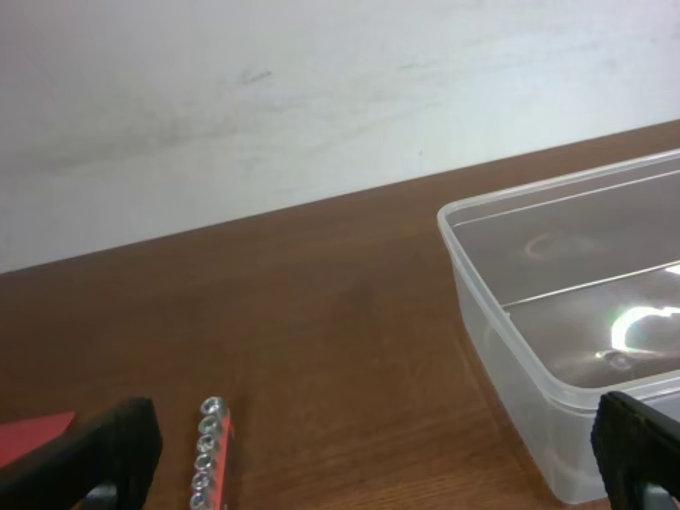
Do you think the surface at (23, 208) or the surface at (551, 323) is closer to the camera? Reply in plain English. It's the surface at (551, 323).
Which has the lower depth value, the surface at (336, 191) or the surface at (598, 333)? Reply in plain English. The surface at (598, 333) is closest.
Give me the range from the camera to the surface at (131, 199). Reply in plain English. Roughly 60.8 cm.
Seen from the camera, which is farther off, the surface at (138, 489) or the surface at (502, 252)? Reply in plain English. I think the surface at (502, 252).
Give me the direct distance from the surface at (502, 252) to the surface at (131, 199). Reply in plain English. Roughly 47.7 cm.
